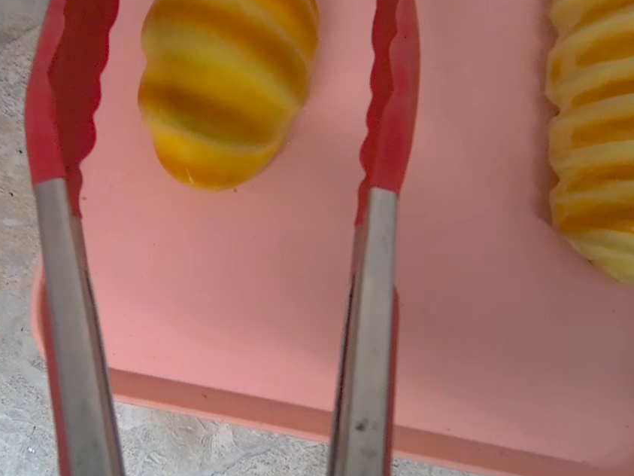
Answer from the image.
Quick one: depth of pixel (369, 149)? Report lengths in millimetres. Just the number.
110
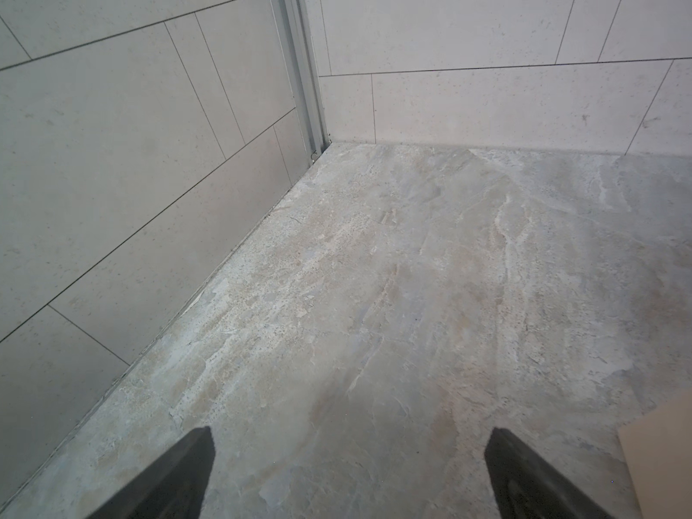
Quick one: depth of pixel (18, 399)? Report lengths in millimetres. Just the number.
200
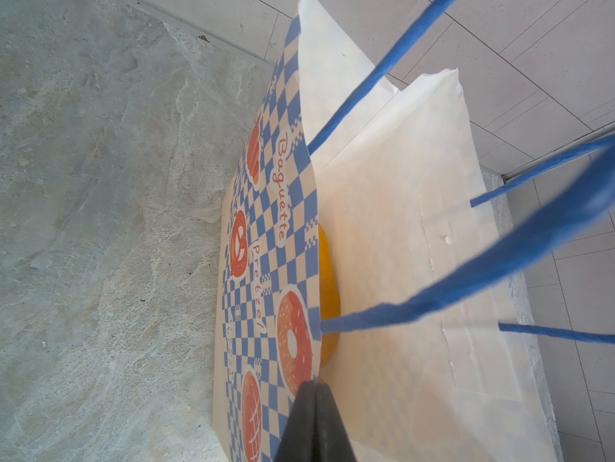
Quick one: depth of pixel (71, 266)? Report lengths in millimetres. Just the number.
285
